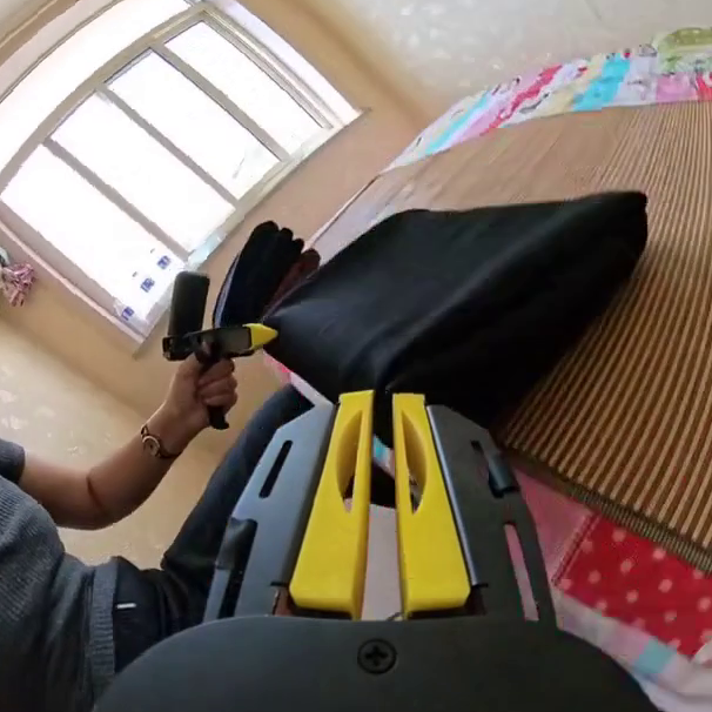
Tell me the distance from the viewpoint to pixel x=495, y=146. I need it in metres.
approximately 0.656 m
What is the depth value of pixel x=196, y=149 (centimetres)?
approximately 148.8 cm
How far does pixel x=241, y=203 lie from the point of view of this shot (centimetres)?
approximately 160.7 cm
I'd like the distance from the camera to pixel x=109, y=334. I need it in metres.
approximately 1.374 m
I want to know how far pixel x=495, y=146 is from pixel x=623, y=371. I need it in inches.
approximately 27.9 in
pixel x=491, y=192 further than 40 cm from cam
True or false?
true
